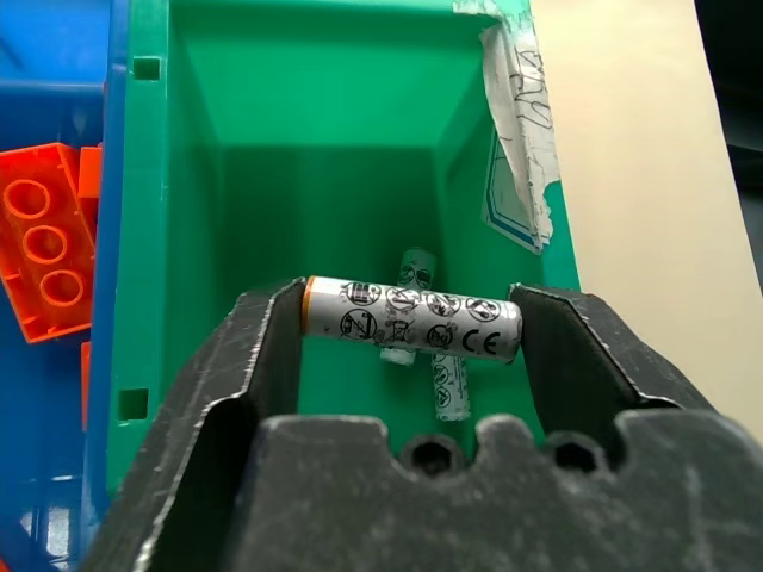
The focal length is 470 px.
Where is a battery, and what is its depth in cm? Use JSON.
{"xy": [411, 317], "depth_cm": 10.4}
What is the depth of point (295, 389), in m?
0.088
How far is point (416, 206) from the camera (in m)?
0.230
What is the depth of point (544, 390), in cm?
8.9
